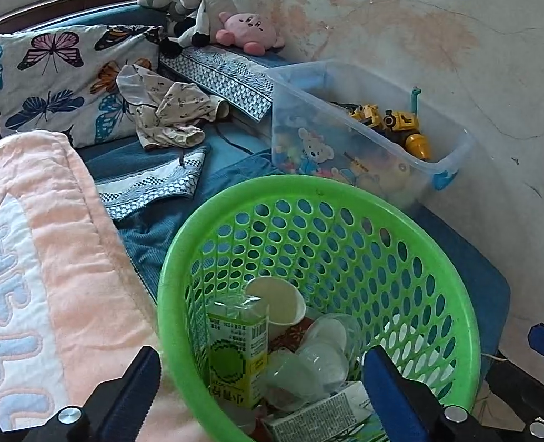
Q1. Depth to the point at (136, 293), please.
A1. It's about 21.7cm away.

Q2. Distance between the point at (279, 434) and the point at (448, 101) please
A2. Just about 77.0cm.

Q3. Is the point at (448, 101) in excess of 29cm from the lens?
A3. Yep

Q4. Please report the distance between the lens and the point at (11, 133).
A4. About 70.7cm from the camera.

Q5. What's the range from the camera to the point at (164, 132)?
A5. Roughly 83.8cm from the viewpoint.

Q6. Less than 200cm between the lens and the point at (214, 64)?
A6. Yep

